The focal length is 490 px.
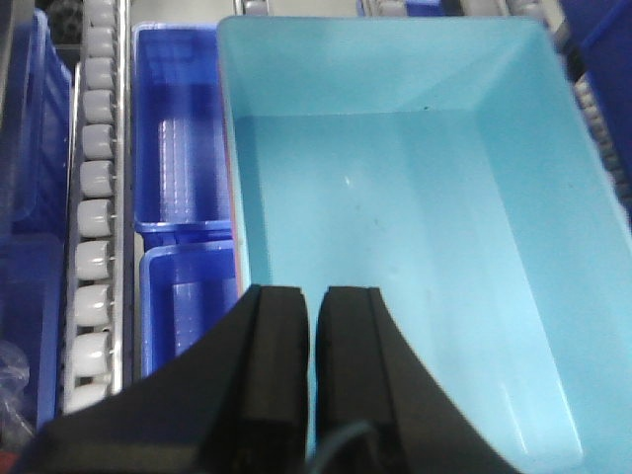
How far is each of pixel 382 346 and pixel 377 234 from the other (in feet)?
0.889

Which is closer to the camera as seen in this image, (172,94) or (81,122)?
(81,122)

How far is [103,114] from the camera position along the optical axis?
417mm

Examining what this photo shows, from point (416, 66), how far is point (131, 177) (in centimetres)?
26.3

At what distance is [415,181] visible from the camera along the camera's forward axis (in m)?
0.385

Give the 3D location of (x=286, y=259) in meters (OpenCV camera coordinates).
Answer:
(-0.012, 0.031, 0.336)

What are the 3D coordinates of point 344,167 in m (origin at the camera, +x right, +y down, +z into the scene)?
(0.031, -0.037, 0.378)

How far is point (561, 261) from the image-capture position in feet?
1.136

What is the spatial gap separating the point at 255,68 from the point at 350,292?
0.851 feet

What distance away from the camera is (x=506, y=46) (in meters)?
0.374

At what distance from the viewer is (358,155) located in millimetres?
385

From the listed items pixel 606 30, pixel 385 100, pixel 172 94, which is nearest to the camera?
pixel 385 100

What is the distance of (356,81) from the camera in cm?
36.9

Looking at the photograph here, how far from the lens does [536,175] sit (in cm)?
38.1

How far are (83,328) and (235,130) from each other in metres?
0.179

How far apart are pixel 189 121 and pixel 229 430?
2.995 ft

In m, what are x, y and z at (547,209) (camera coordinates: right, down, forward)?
(0.181, -0.003, 0.364)

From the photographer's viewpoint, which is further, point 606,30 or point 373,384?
point 606,30

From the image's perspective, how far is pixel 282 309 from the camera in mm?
105

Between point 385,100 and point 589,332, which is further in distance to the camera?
point 385,100

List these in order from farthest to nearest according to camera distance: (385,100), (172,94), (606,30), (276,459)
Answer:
(172,94)
(606,30)
(385,100)
(276,459)

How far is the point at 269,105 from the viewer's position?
37.4 centimetres

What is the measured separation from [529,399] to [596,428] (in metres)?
0.042
